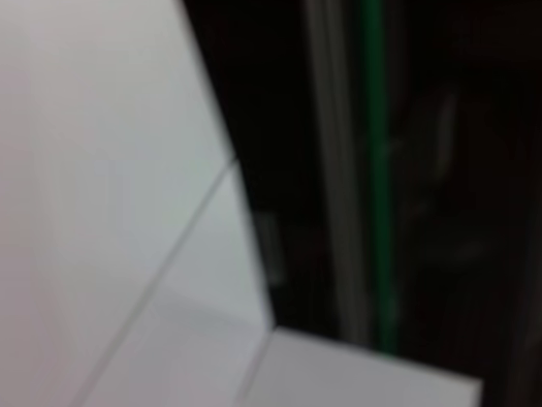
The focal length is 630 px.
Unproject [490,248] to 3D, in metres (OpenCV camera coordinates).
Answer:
(1.219, 0.250, 3.469)

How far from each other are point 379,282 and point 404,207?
49.7 centimetres

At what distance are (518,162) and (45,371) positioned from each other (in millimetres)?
2738

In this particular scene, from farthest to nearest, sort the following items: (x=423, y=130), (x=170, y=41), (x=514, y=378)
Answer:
(x=514, y=378) > (x=423, y=130) > (x=170, y=41)

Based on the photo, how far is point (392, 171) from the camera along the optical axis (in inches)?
127.34

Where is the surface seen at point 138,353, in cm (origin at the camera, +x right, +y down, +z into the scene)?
(-16.6, 19.0, 79.9)

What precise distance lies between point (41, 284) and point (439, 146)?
2665 mm

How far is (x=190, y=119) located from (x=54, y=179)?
27.9cm

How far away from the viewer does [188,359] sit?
92.4 centimetres

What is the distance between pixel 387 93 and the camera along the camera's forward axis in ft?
9.269

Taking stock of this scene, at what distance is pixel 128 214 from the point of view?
762 millimetres

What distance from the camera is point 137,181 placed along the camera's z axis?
0.776 metres

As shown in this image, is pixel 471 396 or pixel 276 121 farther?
pixel 276 121

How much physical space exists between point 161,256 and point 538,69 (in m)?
2.234

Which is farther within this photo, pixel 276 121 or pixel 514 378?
pixel 514 378

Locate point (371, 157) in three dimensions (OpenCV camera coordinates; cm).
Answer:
(48.2, -22.2, 301.9)

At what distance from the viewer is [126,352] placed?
2.544 ft

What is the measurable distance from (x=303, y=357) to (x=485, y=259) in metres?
2.691

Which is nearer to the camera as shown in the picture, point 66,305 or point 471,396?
point 66,305

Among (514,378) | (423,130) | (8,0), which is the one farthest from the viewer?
(514,378)

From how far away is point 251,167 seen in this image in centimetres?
336.0

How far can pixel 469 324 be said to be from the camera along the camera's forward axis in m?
4.059

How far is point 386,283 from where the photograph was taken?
3661 millimetres
